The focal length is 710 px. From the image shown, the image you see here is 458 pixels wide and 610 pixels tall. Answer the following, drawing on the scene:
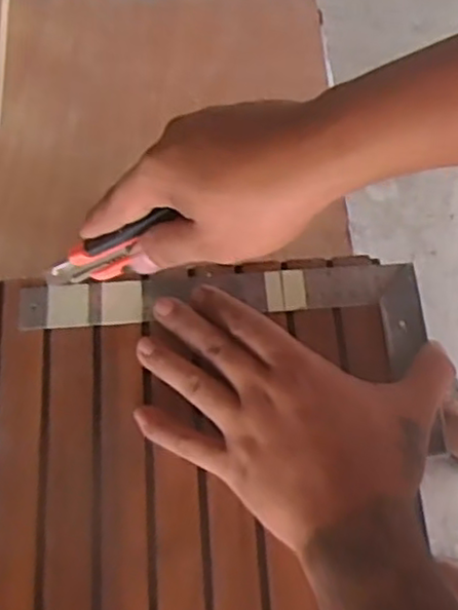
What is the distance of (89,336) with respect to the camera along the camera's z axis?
45.0 cm

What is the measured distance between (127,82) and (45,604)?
0.373 metres

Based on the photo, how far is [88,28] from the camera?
1.925 feet

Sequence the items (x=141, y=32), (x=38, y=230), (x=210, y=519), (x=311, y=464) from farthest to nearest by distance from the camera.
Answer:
(x=141, y=32)
(x=38, y=230)
(x=210, y=519)
(x=311, y=464)

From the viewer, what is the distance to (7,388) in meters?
0.441

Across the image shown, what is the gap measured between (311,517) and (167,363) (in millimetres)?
122

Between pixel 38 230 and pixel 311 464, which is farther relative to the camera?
pixel 38 230

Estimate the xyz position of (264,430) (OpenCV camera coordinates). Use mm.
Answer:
(19, 68, 392)

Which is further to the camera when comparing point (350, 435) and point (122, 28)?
point (122, 28)

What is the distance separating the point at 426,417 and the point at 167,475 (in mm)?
151

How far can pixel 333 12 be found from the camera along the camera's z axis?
1.801 metres

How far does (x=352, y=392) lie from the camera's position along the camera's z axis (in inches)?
15.62

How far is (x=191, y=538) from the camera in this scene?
16.23 inches

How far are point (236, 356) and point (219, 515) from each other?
8.8cm

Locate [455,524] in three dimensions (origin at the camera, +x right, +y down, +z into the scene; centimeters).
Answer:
(40.5, 39.0, 129.3)

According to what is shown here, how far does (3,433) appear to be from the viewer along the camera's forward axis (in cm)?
43.4

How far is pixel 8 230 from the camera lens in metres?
0.526

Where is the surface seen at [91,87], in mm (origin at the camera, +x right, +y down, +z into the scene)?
(-109, -173, 563)

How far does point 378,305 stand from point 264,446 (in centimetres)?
12.5

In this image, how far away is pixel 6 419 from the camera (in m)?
0.436

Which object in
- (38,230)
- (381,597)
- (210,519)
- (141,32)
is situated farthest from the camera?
(141,32)

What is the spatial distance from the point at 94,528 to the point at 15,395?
91 mm

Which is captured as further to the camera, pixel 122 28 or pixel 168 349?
pixel 122 28
